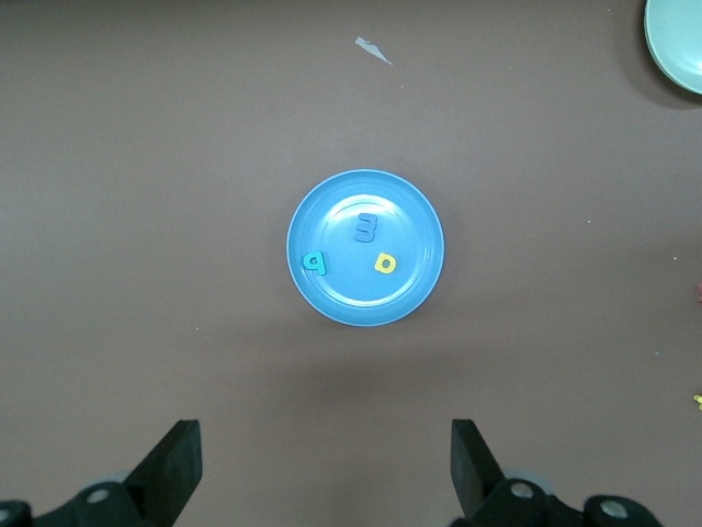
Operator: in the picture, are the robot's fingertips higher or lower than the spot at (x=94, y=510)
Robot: higher
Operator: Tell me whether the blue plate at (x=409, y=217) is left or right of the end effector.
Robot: right
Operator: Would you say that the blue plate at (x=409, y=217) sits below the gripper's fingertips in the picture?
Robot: no
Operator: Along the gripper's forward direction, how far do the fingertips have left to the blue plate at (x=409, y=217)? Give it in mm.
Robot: 390
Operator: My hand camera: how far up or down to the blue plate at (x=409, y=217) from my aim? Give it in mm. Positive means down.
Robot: -93
